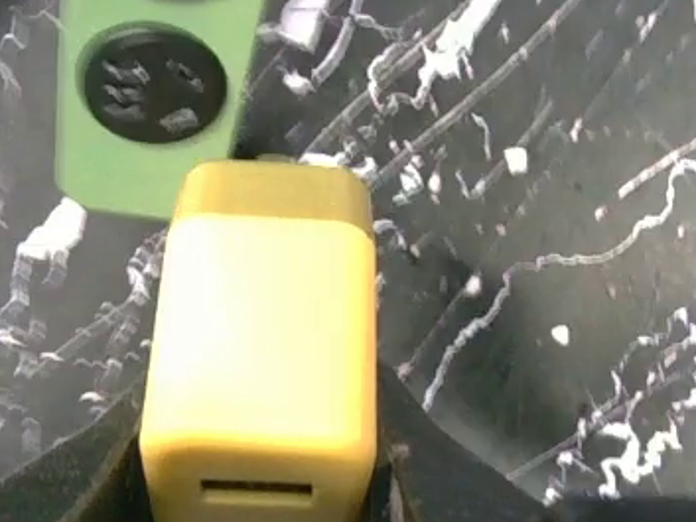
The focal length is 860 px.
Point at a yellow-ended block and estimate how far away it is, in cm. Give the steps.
Position in the image: (259, 426)
Edge pixels: (148, 375), (375, 375)
Span in pixels = 375 - 148 = 227 px
Actual span ~ 2.6 cm
Depth = focal length * actual span / span in pixels = 860 * 2.6 / 227 = 9.9 cm
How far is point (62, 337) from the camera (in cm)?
28.7
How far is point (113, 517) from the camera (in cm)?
8.7
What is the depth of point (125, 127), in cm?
20.7
